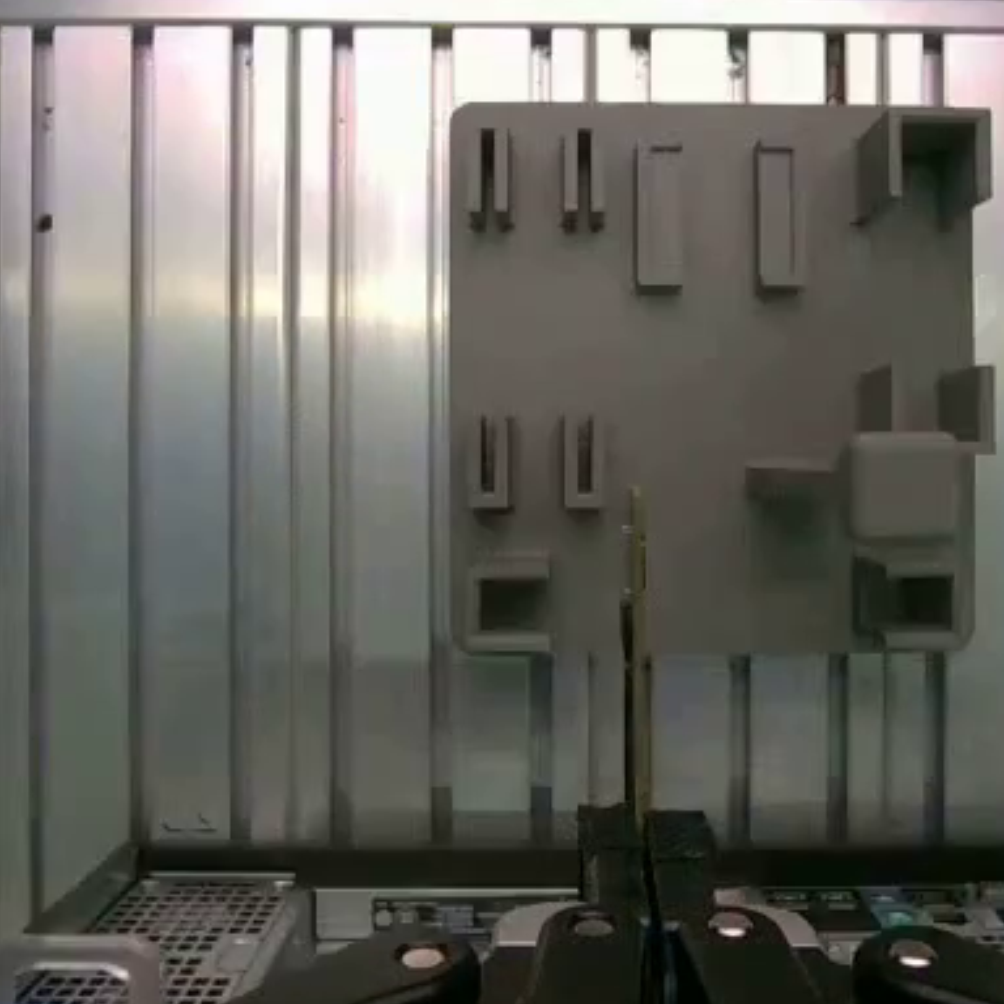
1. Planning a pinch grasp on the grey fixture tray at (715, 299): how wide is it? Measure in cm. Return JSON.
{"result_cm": 20.1}
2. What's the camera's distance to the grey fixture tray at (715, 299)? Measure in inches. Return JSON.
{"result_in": 16.1}
